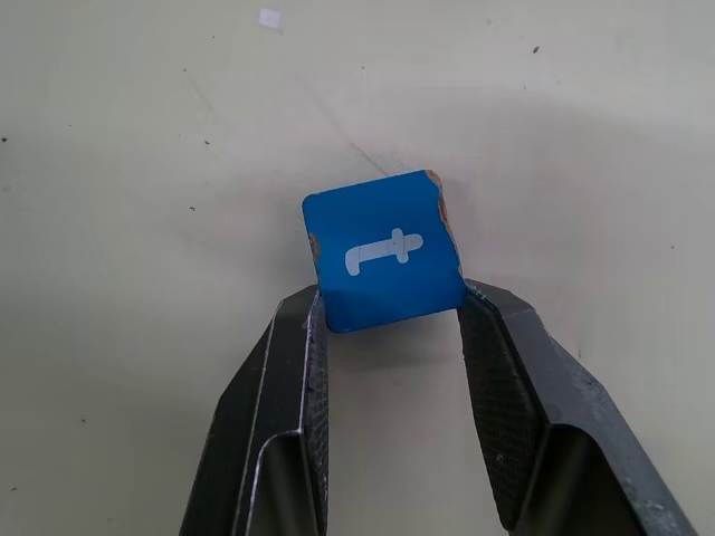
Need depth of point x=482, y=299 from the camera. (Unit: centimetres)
I'd say 8.5 cm.
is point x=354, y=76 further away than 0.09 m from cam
Yes
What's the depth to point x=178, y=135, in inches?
It's about 4.5 in away.
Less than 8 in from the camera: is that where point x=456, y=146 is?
Yes
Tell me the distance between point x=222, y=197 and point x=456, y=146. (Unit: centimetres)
About 6.3 cm, straight-line.
